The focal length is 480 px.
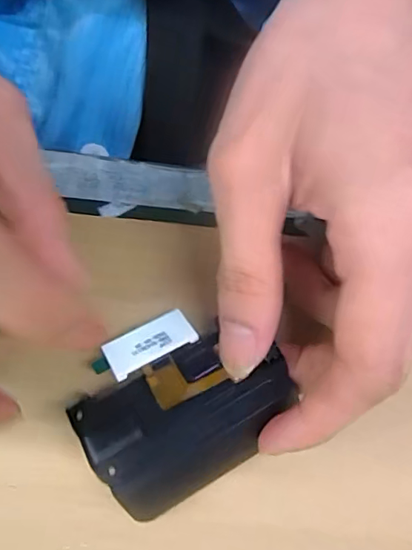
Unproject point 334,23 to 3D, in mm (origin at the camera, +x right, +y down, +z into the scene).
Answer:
(36, -70, 138)

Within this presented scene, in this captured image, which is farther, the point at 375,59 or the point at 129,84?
the point at 129,84

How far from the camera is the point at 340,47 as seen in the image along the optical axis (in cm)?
13.4

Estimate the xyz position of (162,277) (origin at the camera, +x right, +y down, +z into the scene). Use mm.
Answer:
(-17, 1, 192)

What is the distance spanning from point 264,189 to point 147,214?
2.81 inches

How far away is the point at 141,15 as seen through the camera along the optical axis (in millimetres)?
275

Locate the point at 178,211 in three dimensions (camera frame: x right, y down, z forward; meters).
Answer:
(-0.011, -0.026, 0.198)

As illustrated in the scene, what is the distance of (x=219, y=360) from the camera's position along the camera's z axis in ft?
0.530

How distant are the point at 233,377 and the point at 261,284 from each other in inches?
1.33

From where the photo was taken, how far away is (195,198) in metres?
0.200

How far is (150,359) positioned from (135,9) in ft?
0.684

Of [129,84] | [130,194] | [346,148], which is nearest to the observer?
[346,148]

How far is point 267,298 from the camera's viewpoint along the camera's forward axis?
14.6cm

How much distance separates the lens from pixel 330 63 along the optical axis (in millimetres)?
132

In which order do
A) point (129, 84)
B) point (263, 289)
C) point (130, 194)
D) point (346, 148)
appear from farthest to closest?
point (129, 84) > point (130, 194) > point (263, 289) > point (346, 148)

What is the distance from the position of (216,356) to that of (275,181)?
0.202 ft

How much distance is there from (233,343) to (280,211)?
0.146ft

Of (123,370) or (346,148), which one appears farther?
(123,370)

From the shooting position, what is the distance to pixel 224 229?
0.146m

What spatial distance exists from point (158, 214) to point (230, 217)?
6.2cm

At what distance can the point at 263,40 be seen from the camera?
0.149 m

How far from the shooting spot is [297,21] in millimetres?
142

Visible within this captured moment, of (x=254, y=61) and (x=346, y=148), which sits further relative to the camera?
(x=254, y=61)
